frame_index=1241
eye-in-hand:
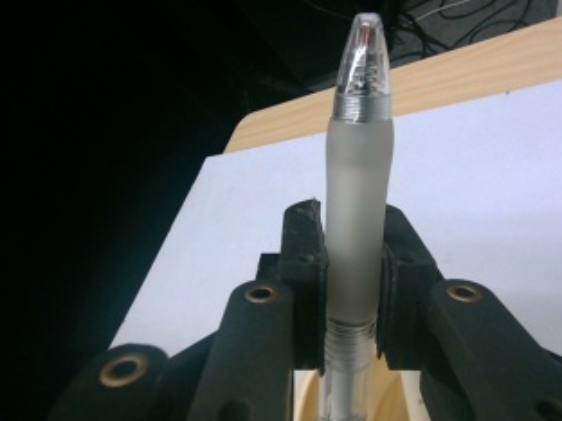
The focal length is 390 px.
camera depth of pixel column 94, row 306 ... 46.1 inches
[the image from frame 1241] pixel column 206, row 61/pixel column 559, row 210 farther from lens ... Pixel column 206, row 61
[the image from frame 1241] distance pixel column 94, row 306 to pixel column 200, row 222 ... 34.3 inches
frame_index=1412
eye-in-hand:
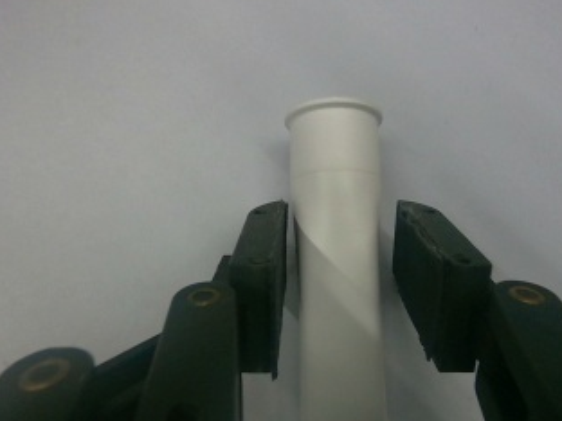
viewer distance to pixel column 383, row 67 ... 4.7 inches
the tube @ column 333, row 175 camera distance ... 3.1 inches
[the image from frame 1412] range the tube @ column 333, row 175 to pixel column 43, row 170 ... 3.6 inches
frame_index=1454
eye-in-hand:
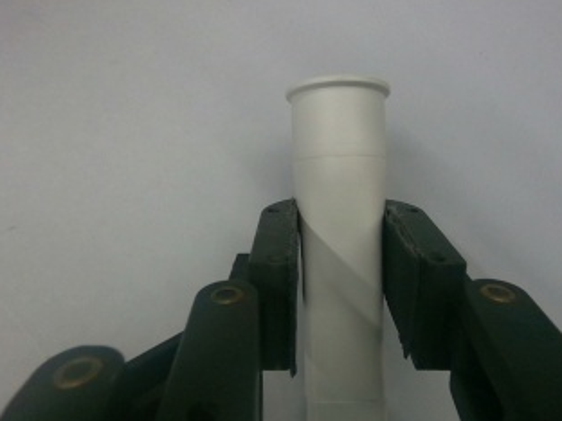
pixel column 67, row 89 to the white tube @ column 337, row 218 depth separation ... 2.0 inches
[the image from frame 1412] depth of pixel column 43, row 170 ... 4.7 inches
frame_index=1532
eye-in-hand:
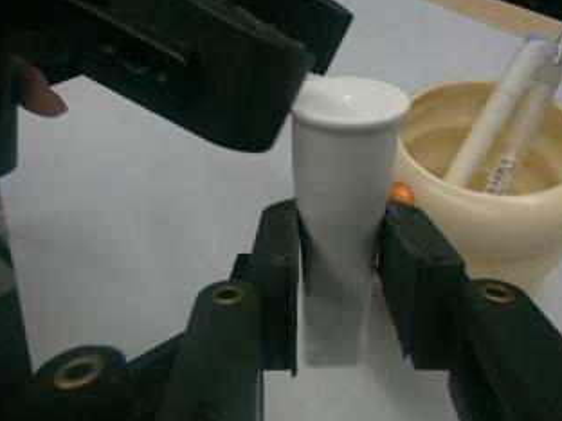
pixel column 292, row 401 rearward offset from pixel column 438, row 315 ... 4.9 inches
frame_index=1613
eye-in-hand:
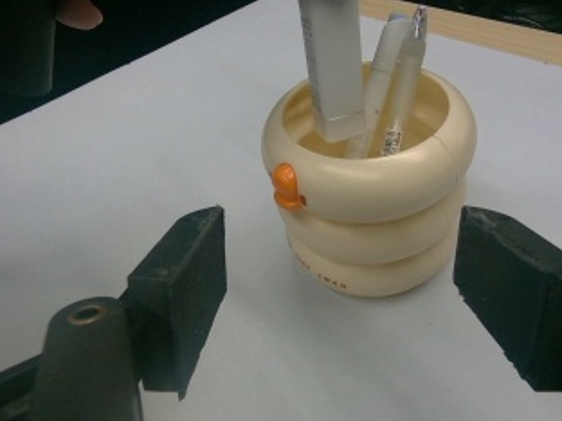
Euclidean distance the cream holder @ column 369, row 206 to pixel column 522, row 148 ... 7.2 inches
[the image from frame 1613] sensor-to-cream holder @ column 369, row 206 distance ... 6.2 inches
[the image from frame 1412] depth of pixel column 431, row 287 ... 2.8 inches
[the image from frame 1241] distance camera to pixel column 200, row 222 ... 18.6 inches
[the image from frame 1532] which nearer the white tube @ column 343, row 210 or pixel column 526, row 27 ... The white tube @ column 343, row 210
